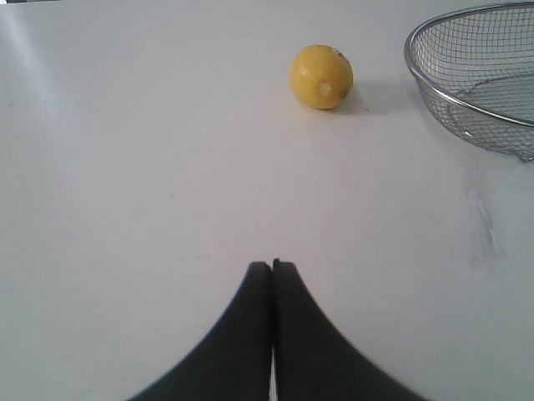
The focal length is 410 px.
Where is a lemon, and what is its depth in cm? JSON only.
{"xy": [321, 77], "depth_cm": 36.2}
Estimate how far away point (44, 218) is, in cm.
31.6
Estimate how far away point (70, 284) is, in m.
0.272
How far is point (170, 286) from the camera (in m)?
0.268
